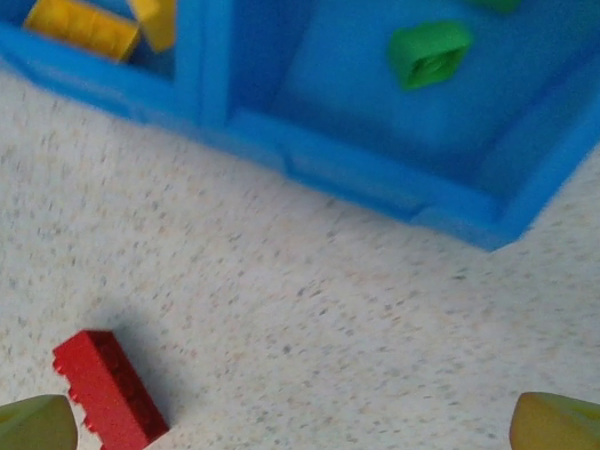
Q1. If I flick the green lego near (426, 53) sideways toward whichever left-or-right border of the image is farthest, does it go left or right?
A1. Left.

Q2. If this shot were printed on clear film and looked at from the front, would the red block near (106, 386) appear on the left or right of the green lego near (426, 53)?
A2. Left.

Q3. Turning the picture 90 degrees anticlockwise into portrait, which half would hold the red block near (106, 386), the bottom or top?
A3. Bottom.

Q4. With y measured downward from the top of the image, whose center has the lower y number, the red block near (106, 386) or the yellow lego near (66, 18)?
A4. The yellow lego.

